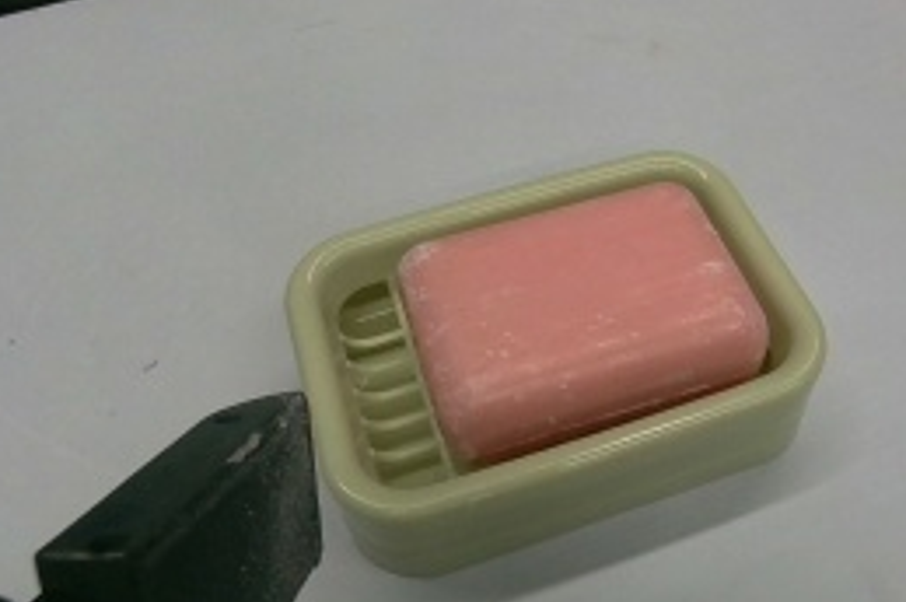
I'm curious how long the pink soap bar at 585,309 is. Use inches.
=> 3.0 inches, roughly.
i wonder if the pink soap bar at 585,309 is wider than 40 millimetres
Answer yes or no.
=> Yes.
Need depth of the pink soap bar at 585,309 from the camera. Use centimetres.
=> About 17.0 centimetres from the camera.
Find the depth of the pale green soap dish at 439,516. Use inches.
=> It's 6.4 inches away.
